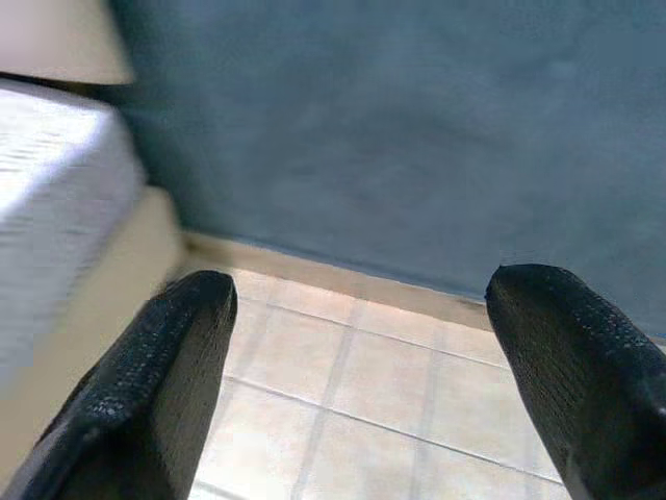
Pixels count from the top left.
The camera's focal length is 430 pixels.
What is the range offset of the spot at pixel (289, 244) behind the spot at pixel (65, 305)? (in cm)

28.1 centimetres

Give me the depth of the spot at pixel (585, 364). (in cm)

6.5 centimetres

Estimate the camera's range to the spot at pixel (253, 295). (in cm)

93.0 centimetres

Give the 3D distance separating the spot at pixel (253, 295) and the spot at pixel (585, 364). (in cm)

89.6 centimetres

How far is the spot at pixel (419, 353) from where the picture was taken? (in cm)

85.4 centimetres

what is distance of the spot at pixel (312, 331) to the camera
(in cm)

87.8 centimetres

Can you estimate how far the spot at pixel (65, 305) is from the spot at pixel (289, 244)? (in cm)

41.3 centimetres

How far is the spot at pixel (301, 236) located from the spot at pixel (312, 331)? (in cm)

19.8 centimetres

